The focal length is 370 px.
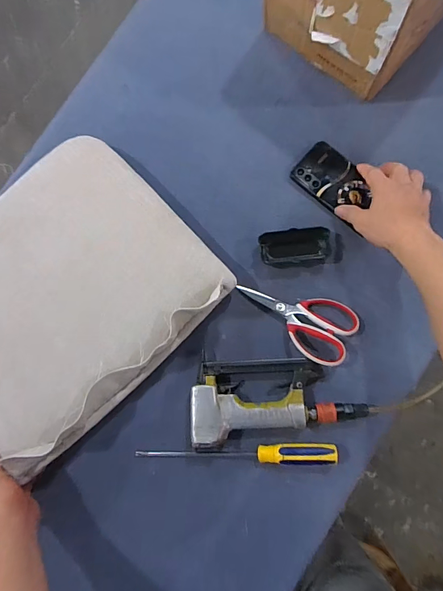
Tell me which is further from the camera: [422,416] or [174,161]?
[422,416]

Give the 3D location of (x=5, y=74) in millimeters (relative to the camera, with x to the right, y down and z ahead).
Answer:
(-914, -933, 1584)

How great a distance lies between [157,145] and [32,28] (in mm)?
1425

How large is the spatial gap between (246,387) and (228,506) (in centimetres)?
17.5

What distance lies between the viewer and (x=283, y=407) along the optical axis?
0.54 meters

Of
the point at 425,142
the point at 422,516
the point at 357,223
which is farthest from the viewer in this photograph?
the point at 422,516

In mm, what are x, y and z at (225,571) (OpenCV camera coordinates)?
(5, 401, 543)

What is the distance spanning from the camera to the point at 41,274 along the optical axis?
57.7 centimetres

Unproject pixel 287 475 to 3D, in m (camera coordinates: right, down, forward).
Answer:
(0.098, 0.269, 0.558)

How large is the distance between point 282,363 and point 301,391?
0.160ft

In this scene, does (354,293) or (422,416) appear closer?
(354,293)

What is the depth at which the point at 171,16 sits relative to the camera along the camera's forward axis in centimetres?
69.4

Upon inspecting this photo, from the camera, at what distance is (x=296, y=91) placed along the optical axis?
648mm

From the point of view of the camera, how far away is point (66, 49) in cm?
158.2

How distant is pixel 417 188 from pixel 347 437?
1.233ft

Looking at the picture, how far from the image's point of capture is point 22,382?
1.821ft

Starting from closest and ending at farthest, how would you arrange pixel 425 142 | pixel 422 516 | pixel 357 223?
pixel 357 223 < pixel 425 142 < pixel 422 516

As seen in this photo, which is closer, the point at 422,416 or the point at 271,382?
the point at 271,382

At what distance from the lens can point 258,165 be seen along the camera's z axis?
64.1cm

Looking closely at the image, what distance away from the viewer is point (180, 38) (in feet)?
2.25

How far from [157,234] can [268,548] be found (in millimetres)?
490

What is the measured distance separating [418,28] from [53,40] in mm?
1593

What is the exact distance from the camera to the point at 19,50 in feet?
5.19
